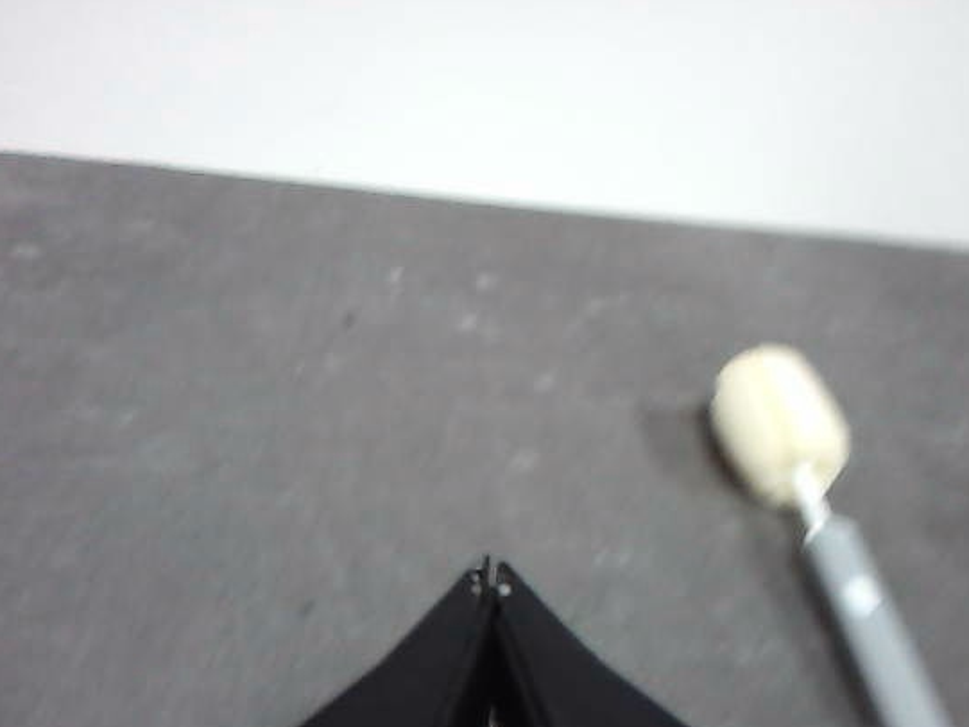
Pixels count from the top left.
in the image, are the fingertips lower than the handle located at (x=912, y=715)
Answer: no
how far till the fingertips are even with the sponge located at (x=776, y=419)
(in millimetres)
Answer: around 249 millimetres
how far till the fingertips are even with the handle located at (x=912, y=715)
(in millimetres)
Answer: around 119 millimetres
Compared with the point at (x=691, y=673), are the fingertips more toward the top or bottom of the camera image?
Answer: top
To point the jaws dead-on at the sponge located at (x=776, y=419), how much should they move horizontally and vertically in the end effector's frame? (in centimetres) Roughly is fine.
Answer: right 14 centimetres and down 6 centimetres
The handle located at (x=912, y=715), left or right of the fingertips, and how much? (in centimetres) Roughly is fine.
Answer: right 15 centimetres
